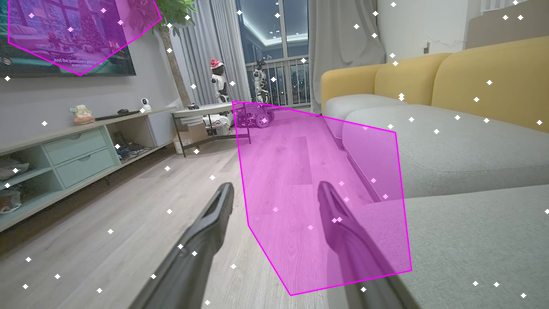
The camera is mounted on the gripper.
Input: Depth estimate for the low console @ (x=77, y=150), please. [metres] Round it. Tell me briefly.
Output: 1.4 metres or so.
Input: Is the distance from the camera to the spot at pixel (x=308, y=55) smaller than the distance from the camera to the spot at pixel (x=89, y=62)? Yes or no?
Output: No
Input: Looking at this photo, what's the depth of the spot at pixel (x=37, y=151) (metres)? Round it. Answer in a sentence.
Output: The camera is 1.2 metres from the spot at pixel (x=37, y=151).
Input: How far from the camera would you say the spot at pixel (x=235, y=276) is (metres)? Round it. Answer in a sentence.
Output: Its depth is about 0.7 metres.
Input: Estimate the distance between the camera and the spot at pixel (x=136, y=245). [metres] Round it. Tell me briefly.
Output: Maybe 1.0 metres.
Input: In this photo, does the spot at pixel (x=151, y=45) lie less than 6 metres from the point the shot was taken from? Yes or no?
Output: Yes
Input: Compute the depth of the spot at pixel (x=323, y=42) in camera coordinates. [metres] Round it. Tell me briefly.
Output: 3.2 metres from the camera.
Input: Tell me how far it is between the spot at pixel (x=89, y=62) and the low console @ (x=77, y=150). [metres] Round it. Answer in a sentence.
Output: That's roughly 0.9 metres.
